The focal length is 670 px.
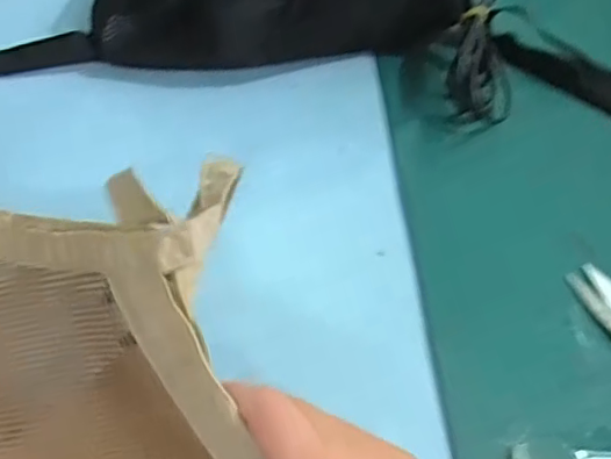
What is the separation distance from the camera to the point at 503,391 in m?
0.407

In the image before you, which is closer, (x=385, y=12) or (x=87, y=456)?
(x=87, y=456)

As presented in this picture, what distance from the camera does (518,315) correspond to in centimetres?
44.3

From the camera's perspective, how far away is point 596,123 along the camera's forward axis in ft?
1.796

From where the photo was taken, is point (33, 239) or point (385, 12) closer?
point (33, 239)

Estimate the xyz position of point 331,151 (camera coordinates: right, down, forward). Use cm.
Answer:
(1.6, -5.4, 49.3)

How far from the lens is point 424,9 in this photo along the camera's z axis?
52.9 cm

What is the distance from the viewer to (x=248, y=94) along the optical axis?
1.628 ft

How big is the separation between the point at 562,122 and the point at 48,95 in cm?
38.1

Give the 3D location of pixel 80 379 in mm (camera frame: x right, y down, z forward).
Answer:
(-116, 77, 327)

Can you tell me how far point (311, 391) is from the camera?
39.8 centimetres

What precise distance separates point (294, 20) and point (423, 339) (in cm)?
24.7

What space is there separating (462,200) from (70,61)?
0.970 feet

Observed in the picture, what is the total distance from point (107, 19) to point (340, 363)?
0.296 metres

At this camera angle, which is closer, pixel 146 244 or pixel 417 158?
pixel 146 244

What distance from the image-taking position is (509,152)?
51.5 centimetres

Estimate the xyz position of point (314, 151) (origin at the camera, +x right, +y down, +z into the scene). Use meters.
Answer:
(0.004, -0.054, 0.490)

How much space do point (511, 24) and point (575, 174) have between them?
0.136m

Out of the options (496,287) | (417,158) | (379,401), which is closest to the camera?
(379,401)

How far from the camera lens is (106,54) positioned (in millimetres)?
482

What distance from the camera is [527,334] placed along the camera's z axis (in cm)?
43.6

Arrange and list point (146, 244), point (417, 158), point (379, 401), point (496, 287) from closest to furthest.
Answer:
point (146, 244), point (379, 401), point (496, 287), point (417, 158)

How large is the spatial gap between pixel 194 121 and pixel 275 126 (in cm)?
5.9
